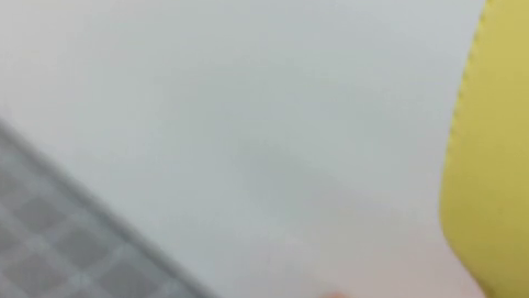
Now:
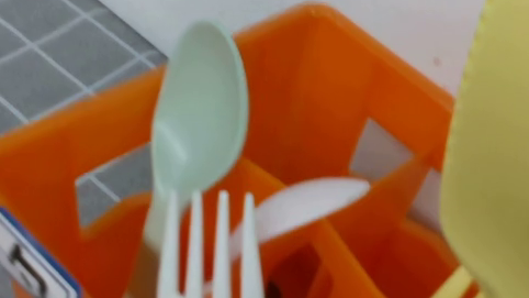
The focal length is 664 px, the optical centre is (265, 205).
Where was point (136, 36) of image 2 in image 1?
[166, 273]
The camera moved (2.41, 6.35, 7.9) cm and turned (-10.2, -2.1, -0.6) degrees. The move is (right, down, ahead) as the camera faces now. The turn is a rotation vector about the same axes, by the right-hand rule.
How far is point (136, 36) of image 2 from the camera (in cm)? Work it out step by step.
Same point in image 1: (166, 273)
Lens distortion: small
Without the rotation = (166, 273) rotated by (10.2, 2.1, 0.6) degrees = (191, 153)
Shift in y = 153 - 36 = 117 px
Pixels from centre = 153 - 205 = -52 px
Depth = (focal length · move down - pixels from centre · move ahead) / shift = (664 · 6.35 - (-52) · 7.9) / 117 = (4216.4 - (-410.8)) / 117 = 4627.2 / 117 = 39.5 cm
